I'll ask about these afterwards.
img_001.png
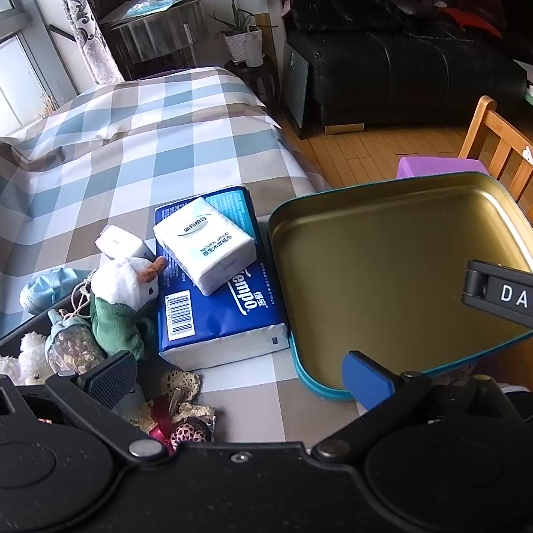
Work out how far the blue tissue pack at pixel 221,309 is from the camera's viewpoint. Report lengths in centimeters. approx. 23.1 centimeters
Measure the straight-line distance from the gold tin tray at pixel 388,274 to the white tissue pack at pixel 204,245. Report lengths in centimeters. approx. 17.8 centimeters
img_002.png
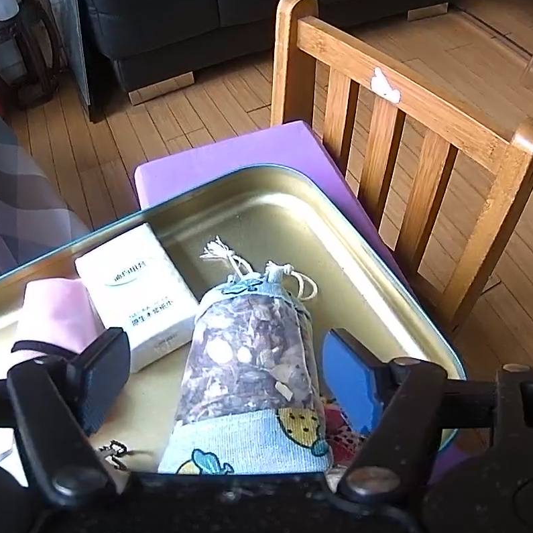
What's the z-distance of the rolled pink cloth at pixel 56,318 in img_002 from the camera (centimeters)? approx. 25.1 centimeters
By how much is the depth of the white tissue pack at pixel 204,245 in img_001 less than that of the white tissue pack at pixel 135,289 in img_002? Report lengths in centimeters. 4.0 centimeters
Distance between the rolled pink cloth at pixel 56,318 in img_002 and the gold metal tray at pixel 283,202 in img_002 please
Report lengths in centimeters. approx. 15.6 centimeters
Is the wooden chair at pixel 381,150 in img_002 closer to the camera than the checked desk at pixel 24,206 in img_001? yes
